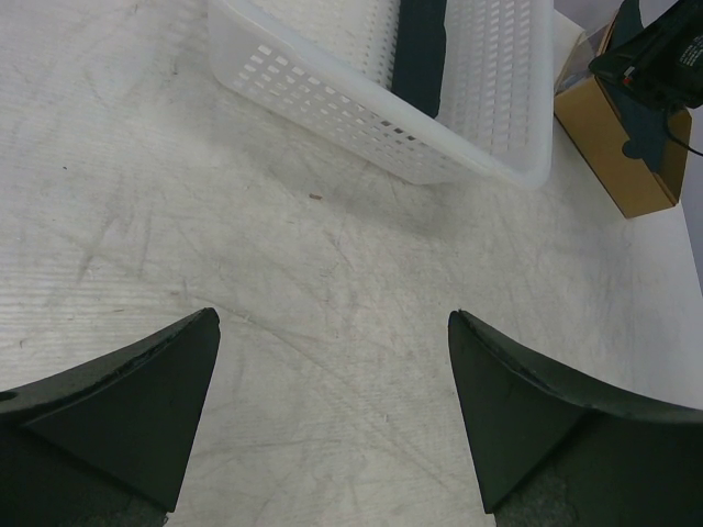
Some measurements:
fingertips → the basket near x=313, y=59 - 0.138 metres
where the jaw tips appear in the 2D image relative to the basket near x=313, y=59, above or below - below
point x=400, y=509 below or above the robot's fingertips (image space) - below
